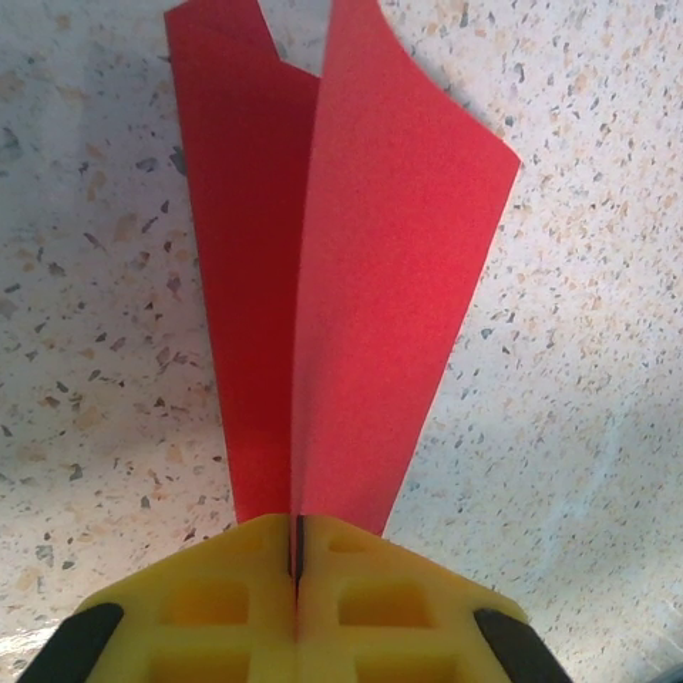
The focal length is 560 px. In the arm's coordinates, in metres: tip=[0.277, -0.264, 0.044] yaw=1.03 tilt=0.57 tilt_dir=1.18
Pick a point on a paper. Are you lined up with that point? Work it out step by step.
Paper: pixel (349, 192)
Where the gripper would land: (214, 448)
Error right in the image ≈ 0.029 m
Error up in the image ≈ 0.052 m
Image right, in the arm's axes = (cos(yaw), sin(yaw)) = (cos(1.03), sin(1.03)) = (0.515, 0.857)
Image up, in the arm's axes = (-sin(yaw), cos(yaw)) = (-0.857, 0.515)
Move = error right * image right + error up * image up = 0.029 * (0.515, 0.857) + 0.052 * (-0.857, 0.515) = (-0.030, 0.052) m
New position = tip + move = (0.277, -0.264) + (-0.030, 0.052) = (0.247, -0.212) m
Distance to move = sqrt((-0.030)^2 + 0.052^2) = 0.060 m
Lined up (within 0.02 m)? 0.060 >= 0.02, so no
